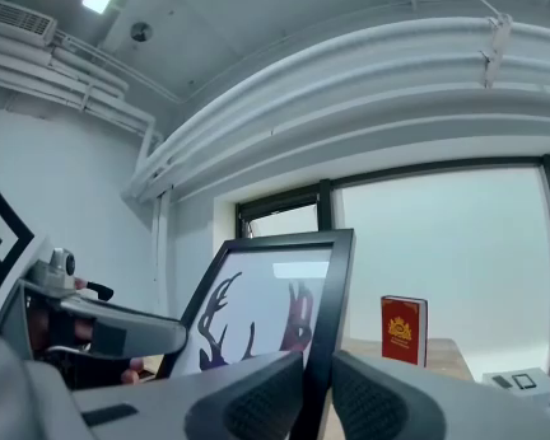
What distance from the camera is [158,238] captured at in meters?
1.871

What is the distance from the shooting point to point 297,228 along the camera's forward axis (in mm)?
1584

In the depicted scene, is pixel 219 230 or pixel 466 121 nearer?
pixel 466 121

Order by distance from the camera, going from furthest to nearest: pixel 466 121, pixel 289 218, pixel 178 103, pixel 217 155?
pixel 178 103 > pixel 289 218 > pixel 217 155 > pixel 466 121

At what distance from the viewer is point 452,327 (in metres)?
0.753

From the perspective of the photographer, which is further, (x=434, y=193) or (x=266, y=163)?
(x=266, y=163)

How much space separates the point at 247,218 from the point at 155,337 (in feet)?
5.737

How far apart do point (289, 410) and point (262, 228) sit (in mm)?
1736

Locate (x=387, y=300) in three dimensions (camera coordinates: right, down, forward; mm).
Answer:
(377, 267, 533)

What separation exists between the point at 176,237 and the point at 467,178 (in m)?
2.656

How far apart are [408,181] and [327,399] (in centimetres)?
143.3

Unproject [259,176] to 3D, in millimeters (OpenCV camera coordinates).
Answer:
(-122, -329, 1468)

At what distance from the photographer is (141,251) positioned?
6.370 feet

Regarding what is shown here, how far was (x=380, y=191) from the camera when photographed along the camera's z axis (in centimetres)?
124.5

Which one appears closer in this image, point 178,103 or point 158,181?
point 158,181

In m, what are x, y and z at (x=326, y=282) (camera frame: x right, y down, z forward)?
(0.034, 0.042, 0.121)

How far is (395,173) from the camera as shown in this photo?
1.154 metres

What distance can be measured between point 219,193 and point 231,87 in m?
1.084

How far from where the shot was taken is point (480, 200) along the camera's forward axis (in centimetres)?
82.0

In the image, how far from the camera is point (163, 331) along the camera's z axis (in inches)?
4.61

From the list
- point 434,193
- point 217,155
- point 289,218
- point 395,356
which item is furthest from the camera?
point 289,218

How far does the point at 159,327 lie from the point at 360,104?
1241mm

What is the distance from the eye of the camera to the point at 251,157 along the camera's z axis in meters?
1.534
